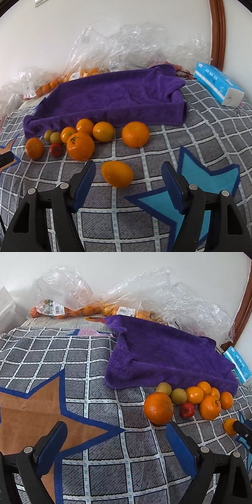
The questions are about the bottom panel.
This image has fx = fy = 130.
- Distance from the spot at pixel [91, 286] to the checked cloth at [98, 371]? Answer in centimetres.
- roughly 38.4 cm
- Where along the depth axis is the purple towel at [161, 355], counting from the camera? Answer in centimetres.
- roughly 27.5 cm
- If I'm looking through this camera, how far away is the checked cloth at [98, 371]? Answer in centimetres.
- roughly 19.0 cm
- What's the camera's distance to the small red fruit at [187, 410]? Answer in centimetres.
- roughly 16.8 cm
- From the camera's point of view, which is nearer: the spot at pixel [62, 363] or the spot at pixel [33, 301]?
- the spot at pixel [62, 363]
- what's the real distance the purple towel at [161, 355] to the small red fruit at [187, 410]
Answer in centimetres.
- roughly 14.5 cm
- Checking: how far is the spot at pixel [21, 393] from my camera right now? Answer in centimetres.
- roughly 13.0 cm
